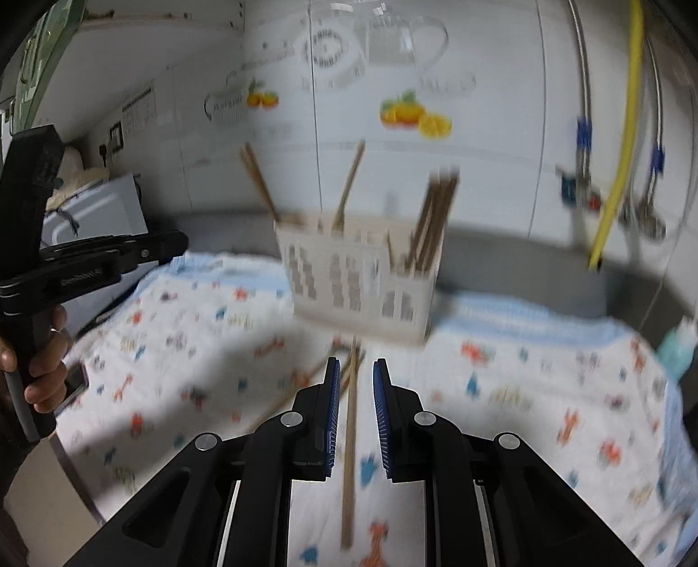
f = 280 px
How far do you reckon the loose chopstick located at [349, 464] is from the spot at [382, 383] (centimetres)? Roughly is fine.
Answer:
17 cm
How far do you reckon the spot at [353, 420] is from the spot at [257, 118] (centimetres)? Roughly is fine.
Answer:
47 cm
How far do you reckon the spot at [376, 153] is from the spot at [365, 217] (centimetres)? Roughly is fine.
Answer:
12 cm
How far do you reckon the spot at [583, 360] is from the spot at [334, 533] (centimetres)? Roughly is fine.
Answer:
38 cm
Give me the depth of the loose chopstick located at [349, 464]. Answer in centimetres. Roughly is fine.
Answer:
21 cm
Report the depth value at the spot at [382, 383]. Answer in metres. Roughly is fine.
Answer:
0.10 m
